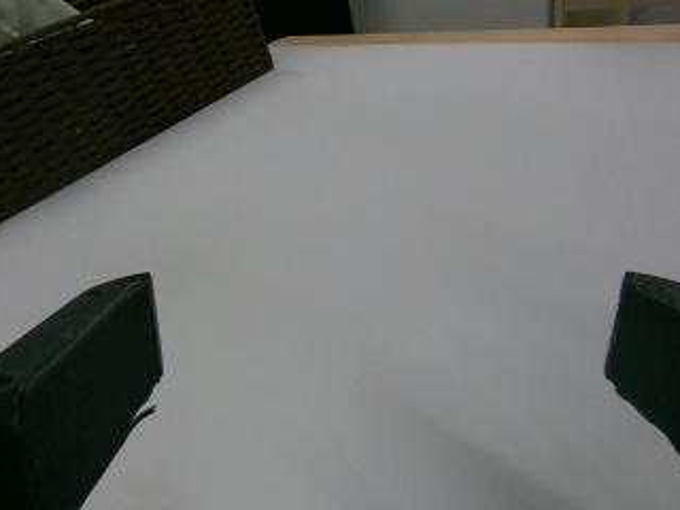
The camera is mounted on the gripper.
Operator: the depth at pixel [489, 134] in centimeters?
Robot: Roughly 29.0 cm.
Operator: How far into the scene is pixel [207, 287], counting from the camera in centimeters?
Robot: Roughly 24.5 cm.
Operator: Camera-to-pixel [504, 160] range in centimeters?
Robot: Roughly 26.4 cm.
